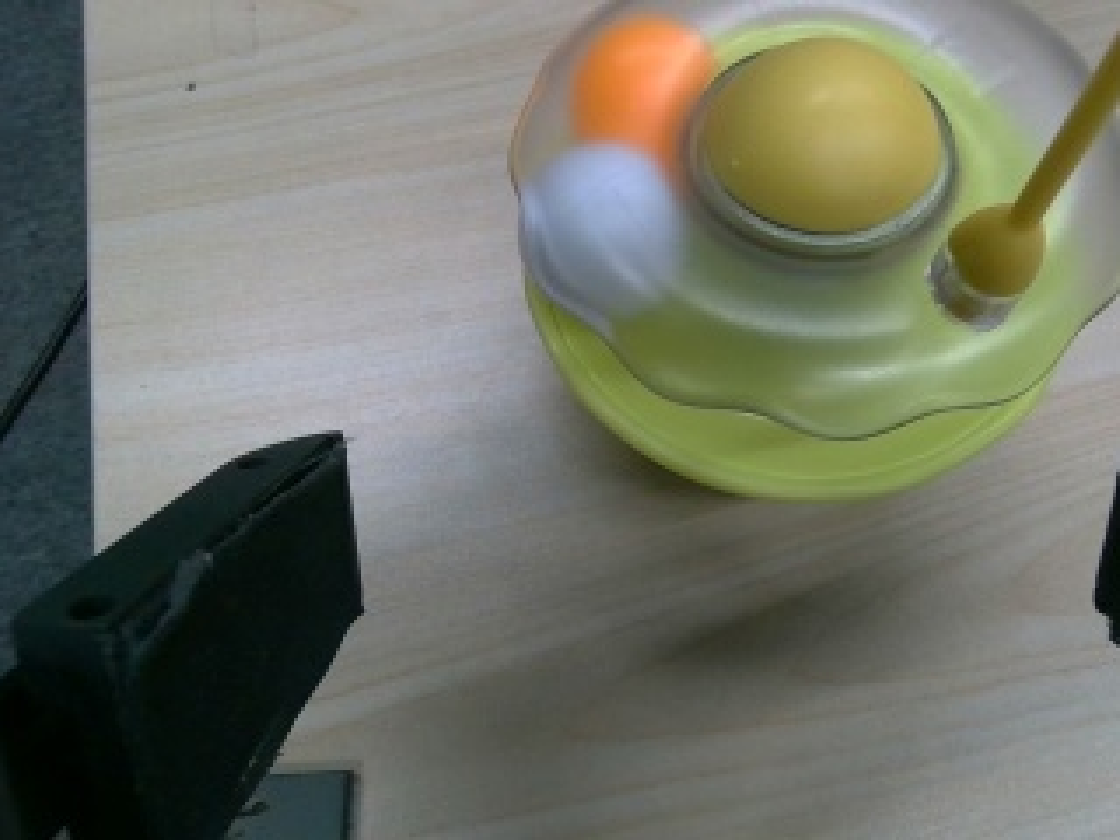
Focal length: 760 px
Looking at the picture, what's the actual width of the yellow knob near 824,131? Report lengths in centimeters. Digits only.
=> 2.8
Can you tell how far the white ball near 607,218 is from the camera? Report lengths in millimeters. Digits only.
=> 100
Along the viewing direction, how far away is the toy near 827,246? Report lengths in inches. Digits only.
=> 3.7
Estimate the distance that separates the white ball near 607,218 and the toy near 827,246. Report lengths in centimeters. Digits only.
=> 2.9
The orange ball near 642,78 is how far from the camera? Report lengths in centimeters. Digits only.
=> 10.7
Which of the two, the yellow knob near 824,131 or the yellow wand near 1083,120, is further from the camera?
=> yellow knob
